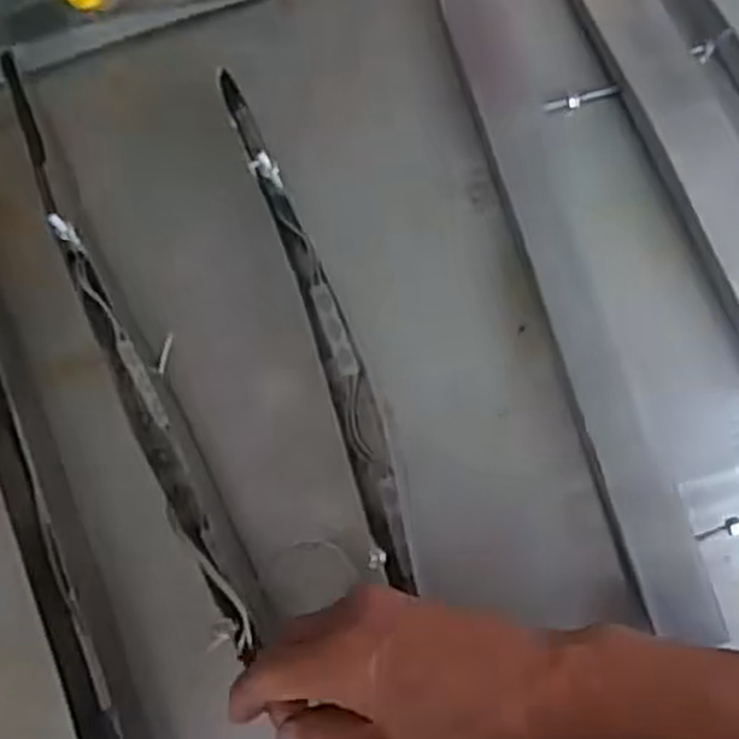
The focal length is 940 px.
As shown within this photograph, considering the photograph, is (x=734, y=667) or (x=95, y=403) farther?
(x=95, y=403)

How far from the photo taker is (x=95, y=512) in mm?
584

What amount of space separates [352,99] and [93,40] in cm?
16.1

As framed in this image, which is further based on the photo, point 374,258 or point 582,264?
point 374,258

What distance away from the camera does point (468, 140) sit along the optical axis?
23.07 inches

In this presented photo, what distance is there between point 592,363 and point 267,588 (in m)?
0.23

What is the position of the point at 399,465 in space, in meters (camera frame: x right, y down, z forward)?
(0.019, 0.059, 0.567)

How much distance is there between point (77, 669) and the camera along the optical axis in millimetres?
533

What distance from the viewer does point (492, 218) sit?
585 millimetres

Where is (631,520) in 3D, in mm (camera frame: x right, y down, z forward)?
(145, 84, 506)

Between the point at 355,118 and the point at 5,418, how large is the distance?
277 mm

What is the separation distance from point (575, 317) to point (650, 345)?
2.33 inches

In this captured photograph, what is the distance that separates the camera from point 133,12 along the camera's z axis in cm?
60.3

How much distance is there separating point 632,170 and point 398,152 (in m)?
0.15

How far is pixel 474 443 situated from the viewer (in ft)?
1.84

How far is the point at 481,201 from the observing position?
1.925 feet

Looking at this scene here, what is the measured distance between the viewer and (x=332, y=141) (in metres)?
0.61

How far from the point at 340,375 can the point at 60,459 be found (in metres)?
0.18

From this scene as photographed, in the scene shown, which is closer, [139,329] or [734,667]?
[734,667]

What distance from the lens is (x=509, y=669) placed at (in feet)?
1.13

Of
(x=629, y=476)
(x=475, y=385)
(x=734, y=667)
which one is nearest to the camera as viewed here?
(x=734, y=667)

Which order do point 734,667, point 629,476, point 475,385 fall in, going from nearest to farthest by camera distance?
1. point 734,667
2. point 629,476
3. point 475,385

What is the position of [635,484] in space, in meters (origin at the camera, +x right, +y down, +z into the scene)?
(0.150, 0.065, 0.512)
